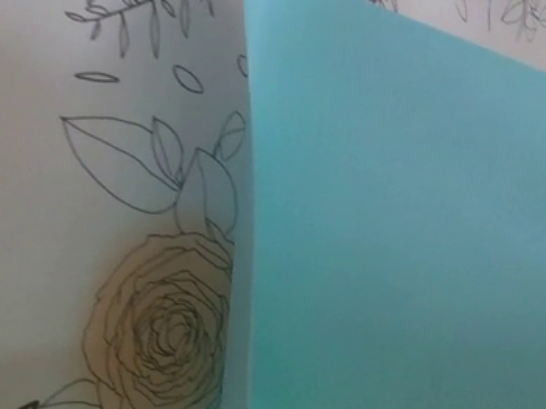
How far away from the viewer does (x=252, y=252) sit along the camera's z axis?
0.11m

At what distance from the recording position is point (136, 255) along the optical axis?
0.350 feet

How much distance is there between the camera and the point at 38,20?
93 millimetres

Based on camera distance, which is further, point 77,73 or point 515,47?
point 515,47

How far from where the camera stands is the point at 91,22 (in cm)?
9.9

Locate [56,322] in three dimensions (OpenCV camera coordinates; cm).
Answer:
(-3.5, 1.9, 9.6)

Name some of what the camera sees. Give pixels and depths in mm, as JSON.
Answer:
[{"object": "paper plane", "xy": [433, 283], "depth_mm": 109}]

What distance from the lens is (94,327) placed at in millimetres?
101

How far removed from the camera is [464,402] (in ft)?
0.36

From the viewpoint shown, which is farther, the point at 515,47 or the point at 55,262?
the point at 515,47

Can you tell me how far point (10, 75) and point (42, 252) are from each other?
28 mm

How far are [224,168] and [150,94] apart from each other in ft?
0.07

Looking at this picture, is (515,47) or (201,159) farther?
(515,47)

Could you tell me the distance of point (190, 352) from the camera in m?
0.12

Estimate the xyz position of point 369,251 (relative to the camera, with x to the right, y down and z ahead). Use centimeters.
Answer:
(1.7, 0.8, 11.0)

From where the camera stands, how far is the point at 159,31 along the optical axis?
109mm

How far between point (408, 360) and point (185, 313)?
0.04 meters

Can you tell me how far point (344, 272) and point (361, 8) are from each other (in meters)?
0.05
